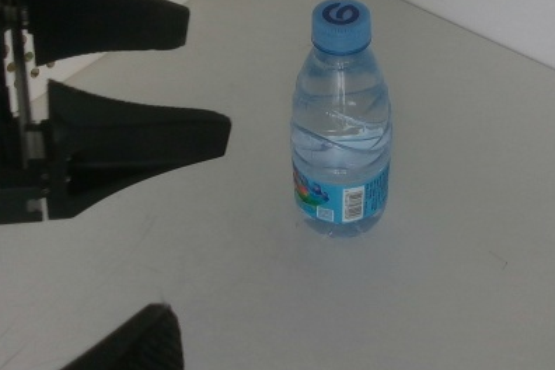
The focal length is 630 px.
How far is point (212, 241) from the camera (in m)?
0.435
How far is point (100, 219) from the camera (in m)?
0.447
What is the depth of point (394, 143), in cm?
50.6
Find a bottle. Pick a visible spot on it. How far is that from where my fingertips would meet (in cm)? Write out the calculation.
Where the fingertips would meet: at (373, 352), depth ≈ 11.9 cm
Bottle: at (341, 129), depth ≈ 36.3 cm
Forward = object depth − fingertip depth = 36.3 − 11.9 = 24.4 cm
Right of the fingertips ≈ -0.3 cm
Down from the fingertips ≈ -6.2 cm
Straight-line distance = √(forward² + right² + down²) = √(24.4² + (-0.3)² + (-6.2)²) = 25.2 cm
